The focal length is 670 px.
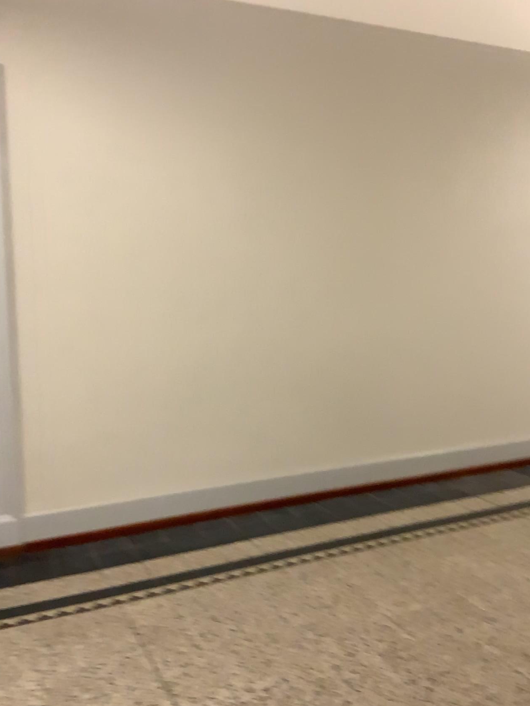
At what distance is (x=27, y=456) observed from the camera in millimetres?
3588

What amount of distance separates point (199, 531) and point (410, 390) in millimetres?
1774

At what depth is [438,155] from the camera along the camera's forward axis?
179 inches

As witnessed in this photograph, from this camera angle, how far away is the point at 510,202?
4.87 meters

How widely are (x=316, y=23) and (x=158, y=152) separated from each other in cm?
131

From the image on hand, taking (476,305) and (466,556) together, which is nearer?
(466,556)

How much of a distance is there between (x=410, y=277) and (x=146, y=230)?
185cm

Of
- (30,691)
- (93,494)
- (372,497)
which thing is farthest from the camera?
(372,497)

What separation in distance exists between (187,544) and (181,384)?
89cm

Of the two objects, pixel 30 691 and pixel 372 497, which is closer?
pixel 30 691

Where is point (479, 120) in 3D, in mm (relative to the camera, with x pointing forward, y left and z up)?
(4675, -1503, 1630)

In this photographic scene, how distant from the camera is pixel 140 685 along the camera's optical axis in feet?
7.95

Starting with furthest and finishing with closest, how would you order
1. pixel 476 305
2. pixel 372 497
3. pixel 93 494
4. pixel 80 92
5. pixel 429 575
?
1. pixel 476 305
2. pixel 372 497
3. pixel 93 494
4. pixel 80 92
5. pixel 429 575

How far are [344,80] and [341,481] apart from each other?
2.57 metres

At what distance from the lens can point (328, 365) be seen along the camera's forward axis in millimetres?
4344

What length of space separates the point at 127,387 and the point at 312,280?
1.33m

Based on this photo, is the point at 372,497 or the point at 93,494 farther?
the point at 372,497

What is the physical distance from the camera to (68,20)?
3432 millimetres

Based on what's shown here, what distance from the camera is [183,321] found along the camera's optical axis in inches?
153

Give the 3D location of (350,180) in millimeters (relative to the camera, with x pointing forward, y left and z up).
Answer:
(4270, -547, 1104)

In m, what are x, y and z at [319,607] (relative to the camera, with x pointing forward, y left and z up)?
(2.99, -0.24, -1.12)

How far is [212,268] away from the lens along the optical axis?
3.93 meters

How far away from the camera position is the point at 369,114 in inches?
169
